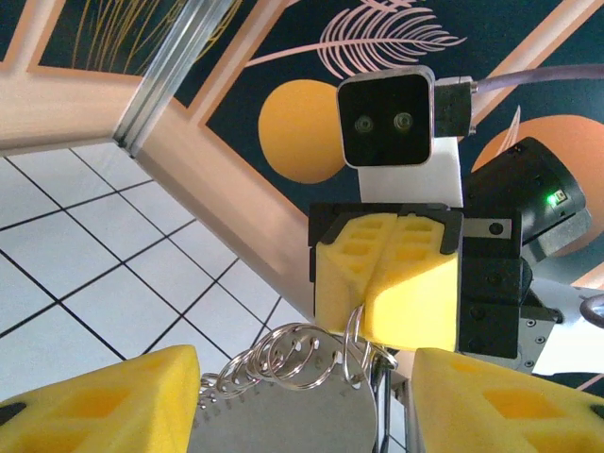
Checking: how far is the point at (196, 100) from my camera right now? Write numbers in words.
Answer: six hundred seventy-four millimetres
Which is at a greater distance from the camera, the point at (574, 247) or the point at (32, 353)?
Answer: the point at (574, 247)
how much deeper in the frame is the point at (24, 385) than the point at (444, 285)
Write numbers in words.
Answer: one hundred ninety-four millimetres
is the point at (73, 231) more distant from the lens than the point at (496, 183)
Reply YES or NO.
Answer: YES
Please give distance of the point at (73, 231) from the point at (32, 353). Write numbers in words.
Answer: one hundred sixty-nine millimetres
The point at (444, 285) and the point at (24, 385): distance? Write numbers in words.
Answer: three hundred sixty millimetres
